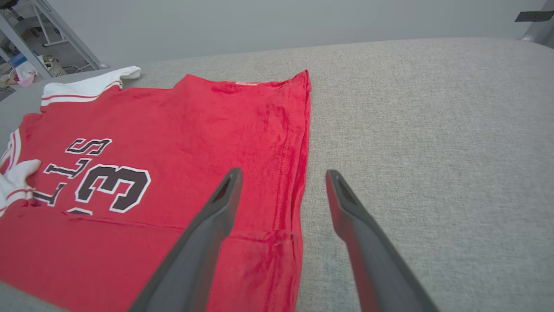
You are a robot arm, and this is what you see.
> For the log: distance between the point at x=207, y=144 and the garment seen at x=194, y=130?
approx. 0.025 m
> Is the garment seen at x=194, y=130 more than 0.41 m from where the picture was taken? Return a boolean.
false
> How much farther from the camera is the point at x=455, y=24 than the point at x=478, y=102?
approx. 0.238 m
